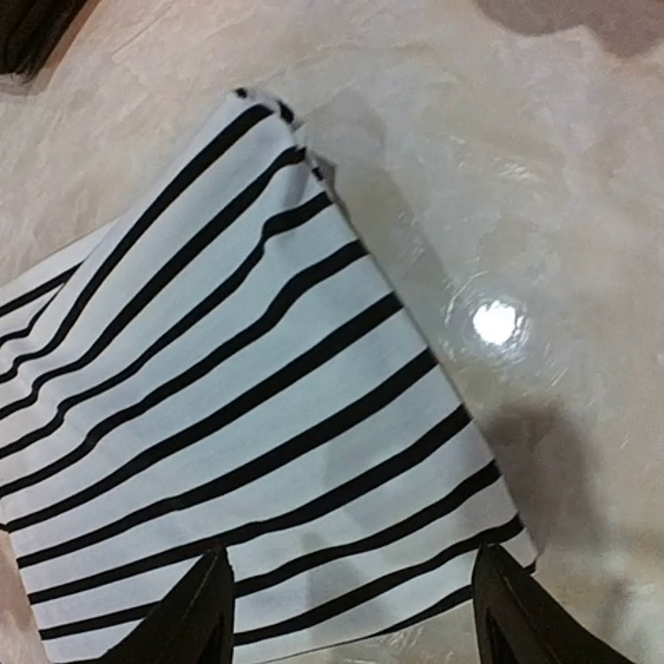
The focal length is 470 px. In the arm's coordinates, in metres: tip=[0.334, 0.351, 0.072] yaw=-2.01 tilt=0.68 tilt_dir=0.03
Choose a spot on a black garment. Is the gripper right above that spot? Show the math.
Black garment: at (3, 35)
Going straight down, the gripper lands at: (406, 523)
Gap right in the image ≈ -0.268 m
Gap up in the image ≈ 0.297 m
Image right, in the arm's axes = (cos(yaw), sin(yaw)) = (cos(-2.01), sin(-2.01)) = (-0.425, -0.905)
Image up, in the arm's axes = (-sin(yaw), cos(yaw)) = (0.905, -0.425)
Move = gap right × image right + gap up × image up = -0.268 × (-0.425, -0.905) + 0.297 × (0.905, -0.425) = (0.383, 0.116) m
Goal = tip + move = (0.334, 0.351) + (0.383, 0.116) = (0.717, 0.467) m
Distance to move = √(0.383² + 0.116²) = 0.400 m
Lined up (within 0.02 m)? 0.400 ≥ 0.02, so no
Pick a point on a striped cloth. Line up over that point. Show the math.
Striped cloth: at (209, 376)
Going straight down, the gripper lands at: (406, 523)
Gap right in the image ≈ -0.067 m
Gap up in the image ≈ 0.048 m
Image right, in the arm's axes = (cos(yaw), sin(yaw)) = (cos(-2.01), sin(-2.01)) = (-0.425, -0.905)
Image up, in the arm's axes = (-sin(yaw), cos(yaw)) = (0.905, -0.425)
Move = gap right × image right + gap up × image up = -0.067 × (-0.425, -0.905) + 0.048 × (0.905, -0.425) = (0.072, 0.040) m
Goal = tip + move = (0.334, 0.351) + (0.072, 0.040) = (0.406, 0.391) m
Distance to move = √(0.072² + 0.040²) = 0.082 m
Lined up already (within 0.02 m)? 0.082 ≥ 0.02, so no
